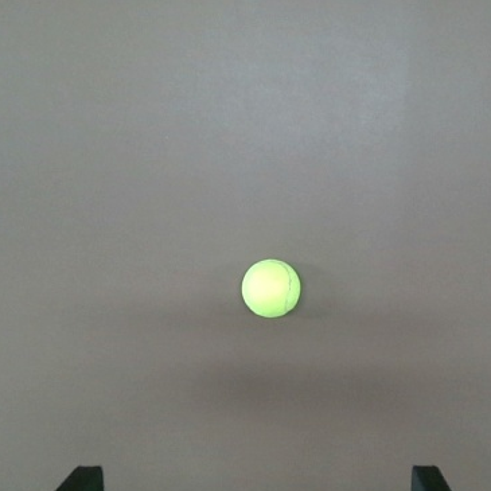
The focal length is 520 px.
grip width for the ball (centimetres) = 6.6
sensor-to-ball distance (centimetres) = 57.0
